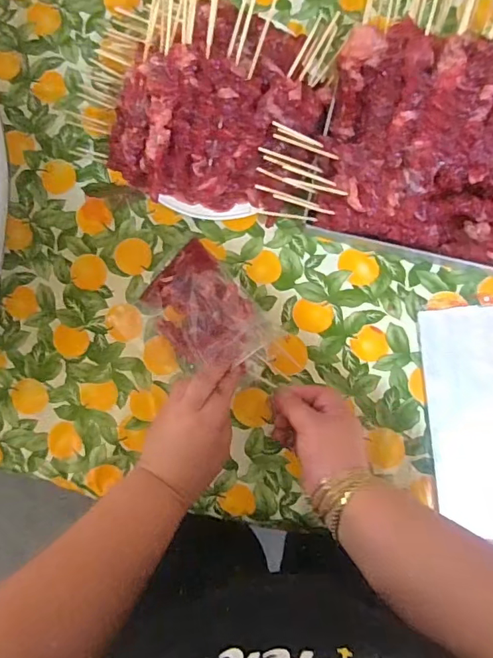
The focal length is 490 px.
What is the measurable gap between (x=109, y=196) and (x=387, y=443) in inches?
17.62

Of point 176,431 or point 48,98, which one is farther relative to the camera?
point 48,98

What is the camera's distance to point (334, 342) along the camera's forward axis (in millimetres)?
590

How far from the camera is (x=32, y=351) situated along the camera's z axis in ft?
1.972

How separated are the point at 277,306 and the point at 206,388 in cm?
15.7

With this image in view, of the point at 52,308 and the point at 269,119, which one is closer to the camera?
the point at 269,119

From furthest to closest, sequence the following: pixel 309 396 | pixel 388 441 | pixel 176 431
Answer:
1. pixel 388 441
2. pixel 309 396
3. pixel 176 431

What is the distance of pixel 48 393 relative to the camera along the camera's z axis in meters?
0.596

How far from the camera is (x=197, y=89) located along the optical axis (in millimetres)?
474

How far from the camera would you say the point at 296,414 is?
50.3 centimetres

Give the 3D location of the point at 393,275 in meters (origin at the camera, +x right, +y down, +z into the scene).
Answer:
(0.171, -0.065, 0.590)

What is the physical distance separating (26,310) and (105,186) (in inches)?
7.38

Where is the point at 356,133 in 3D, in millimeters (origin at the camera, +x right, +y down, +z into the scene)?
(122, -219, 549)

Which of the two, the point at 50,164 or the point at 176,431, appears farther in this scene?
the point at 50,164

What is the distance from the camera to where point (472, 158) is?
1.765 feet

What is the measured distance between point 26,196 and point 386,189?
0.440 m

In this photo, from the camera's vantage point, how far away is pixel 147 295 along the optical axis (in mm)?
595

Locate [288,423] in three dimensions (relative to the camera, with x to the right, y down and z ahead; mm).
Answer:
(43, 98, 520)

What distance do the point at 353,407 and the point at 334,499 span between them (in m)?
0.154

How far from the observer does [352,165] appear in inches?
20.48

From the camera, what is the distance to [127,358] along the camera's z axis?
0.598 metres

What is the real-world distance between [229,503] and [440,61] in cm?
53.1

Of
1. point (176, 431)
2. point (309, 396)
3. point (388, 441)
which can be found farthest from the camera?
point (388, 441)
